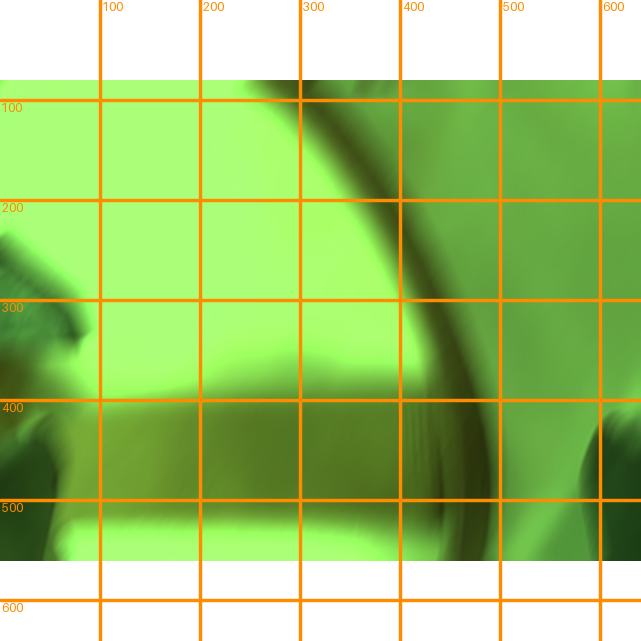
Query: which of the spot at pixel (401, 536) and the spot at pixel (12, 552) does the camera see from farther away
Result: Of the spot at pixel (401, 536) and the spot at pixel (12, 552), the more distant from the viewpoint is the spot at pixel (401, 536).
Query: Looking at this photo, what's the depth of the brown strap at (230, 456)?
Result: The camera sees the brown strap at (230, 456) at a depth of 7.0 in.
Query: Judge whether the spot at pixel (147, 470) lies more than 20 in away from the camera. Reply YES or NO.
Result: NO
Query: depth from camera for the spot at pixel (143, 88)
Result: In this image, the depth of the spot at pixel (143, 88) is roughly 6.8 in.
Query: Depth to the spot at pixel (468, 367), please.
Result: From where the picture was taken, the spot at pixel (468, 367) is about 5.8 in away.
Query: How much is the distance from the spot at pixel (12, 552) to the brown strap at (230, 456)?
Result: The spot at pixel (12, 552) and the brown strap at (230, 456) are 2.2 in apart.
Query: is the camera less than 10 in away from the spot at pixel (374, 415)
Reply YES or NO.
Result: YES
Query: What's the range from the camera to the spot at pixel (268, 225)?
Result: The camera sees the spot at pixel (268, 225) at a depth of 6.6 in.
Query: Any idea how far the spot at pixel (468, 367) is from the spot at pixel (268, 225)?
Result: From the spot at pixel (468, 367) to the spot at pixel (268, 225) it is 1.8 in.
